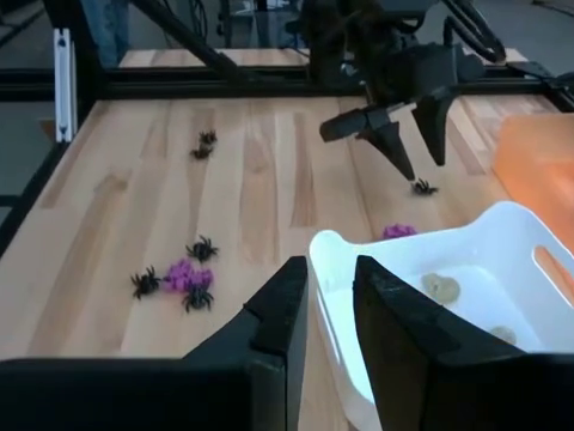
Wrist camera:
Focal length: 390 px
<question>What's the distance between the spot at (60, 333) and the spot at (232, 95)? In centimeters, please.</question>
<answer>In the real scene, the spot at (60, 333) and the spot at (232, 95) are separated by 41.4 cm, point to point.</answer>
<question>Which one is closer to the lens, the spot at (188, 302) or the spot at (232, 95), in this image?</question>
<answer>Comparing the spot at (188, 302) and the spot at (232, 95), the smaller distance from the camera belongs to the spot at (188, 302).</answer>
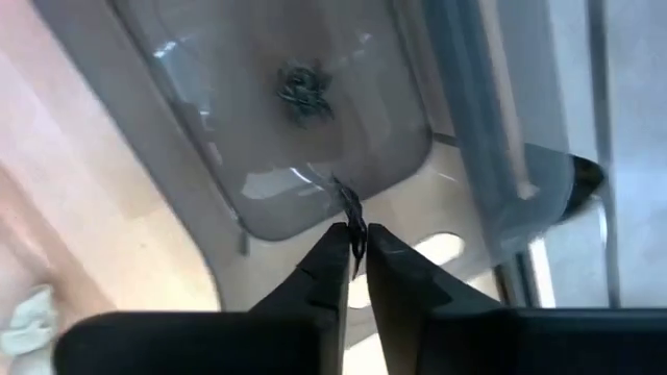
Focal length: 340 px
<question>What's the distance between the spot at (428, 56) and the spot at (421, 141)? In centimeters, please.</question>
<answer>In the real scene, the spot at (428, 56) and the spot at (421, 141) are separated by 4.6 cm, point to point.</answer>
